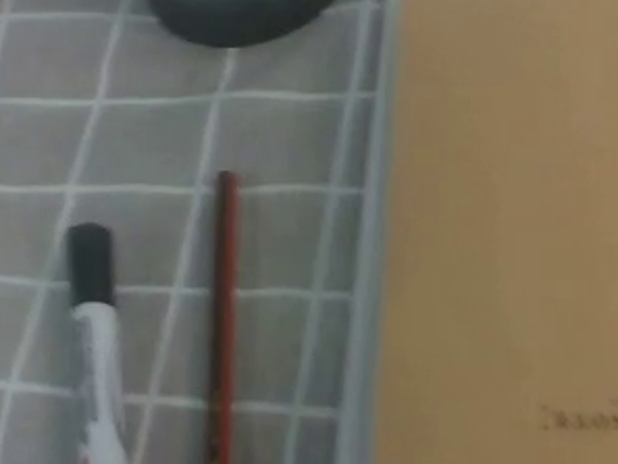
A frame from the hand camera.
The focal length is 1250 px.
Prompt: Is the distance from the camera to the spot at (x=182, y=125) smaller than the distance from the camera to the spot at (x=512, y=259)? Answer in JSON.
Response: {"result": false}

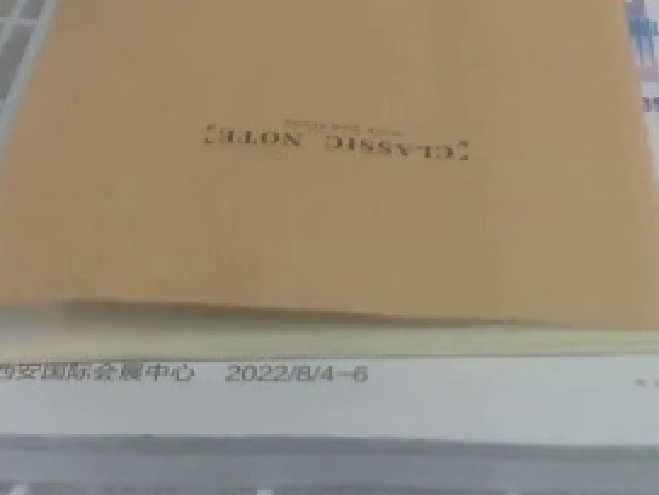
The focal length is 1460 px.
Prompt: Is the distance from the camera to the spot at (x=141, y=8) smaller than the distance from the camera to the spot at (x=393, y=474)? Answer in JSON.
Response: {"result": false}

